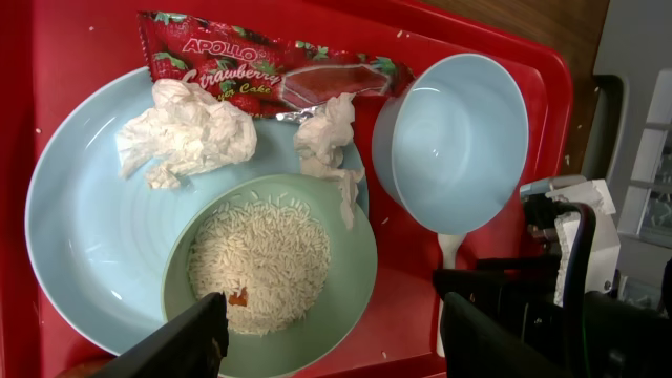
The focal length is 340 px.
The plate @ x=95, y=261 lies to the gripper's left.
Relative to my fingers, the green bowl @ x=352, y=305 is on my right.
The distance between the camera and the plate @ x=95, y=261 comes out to 18.8 cm.
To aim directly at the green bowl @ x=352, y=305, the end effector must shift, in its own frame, down.
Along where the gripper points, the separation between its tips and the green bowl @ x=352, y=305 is 9.2 cm.
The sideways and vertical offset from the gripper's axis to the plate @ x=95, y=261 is 13.4 cm left and 4.6 cm down.
